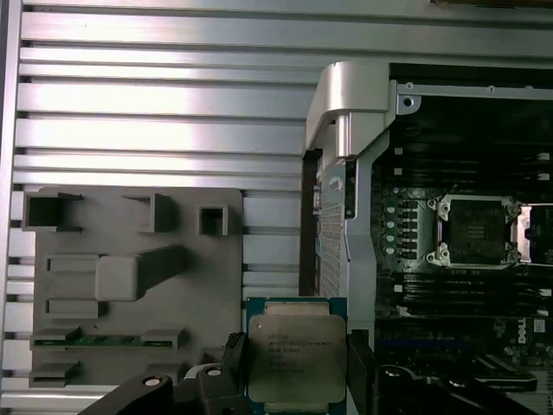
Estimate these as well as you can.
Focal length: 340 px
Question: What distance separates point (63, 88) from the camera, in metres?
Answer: 0.375 metres.

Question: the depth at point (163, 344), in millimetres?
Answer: 335 millimetres.

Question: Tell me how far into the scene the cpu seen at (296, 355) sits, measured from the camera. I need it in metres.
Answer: 0.148 metres.

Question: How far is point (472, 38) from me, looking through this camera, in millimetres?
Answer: 381 millimetres.

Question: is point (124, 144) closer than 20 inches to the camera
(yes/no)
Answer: Yes.

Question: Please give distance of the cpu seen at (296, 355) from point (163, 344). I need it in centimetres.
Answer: 23.3 centimetres.

